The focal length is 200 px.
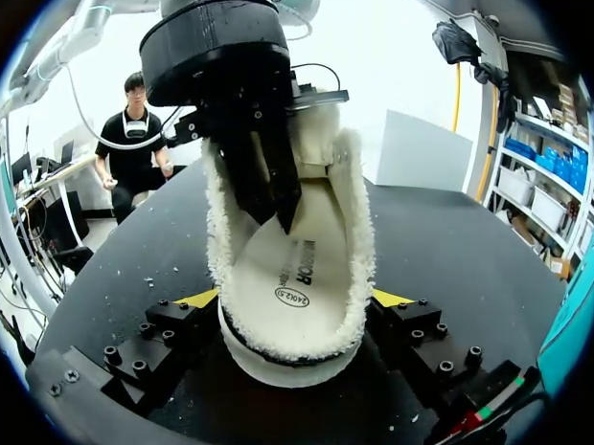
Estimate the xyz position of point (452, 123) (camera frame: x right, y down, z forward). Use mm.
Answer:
(1129, -705, 1005)

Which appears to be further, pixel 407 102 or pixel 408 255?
pixel 407 102

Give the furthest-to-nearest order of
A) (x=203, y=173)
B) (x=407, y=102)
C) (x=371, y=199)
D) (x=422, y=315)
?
(x=407, y=102) > (x=203, y=173) > (x=371, y=199) > (x=422, y=315)

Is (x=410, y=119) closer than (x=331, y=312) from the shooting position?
No

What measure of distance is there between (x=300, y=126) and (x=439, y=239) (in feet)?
0.663

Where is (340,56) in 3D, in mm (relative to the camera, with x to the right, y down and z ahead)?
(296, -1103, 991)

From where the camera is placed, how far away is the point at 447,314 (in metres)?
0.110

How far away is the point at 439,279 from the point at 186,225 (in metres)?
0.254

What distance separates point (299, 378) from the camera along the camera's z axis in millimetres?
63

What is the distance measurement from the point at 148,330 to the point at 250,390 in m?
0.056

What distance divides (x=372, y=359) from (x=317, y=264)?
0.219 feet

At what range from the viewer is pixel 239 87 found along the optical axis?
0.094 metres

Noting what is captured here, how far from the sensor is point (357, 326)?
71 mm

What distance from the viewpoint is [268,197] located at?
14.8cm

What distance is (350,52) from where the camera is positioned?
961 mm

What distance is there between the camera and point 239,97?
0.102m

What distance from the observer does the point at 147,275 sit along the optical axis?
126 mm

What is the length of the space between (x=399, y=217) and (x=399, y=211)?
23 mm

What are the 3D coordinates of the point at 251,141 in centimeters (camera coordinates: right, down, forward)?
(-3.1, -5.6, 12.8)

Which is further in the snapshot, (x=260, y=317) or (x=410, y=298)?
(x=410, y=298)

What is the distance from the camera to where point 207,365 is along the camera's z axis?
80mm

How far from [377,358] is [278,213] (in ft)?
0.397

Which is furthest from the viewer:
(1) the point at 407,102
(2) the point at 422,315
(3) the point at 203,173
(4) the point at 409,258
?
(1) the point at 407,102
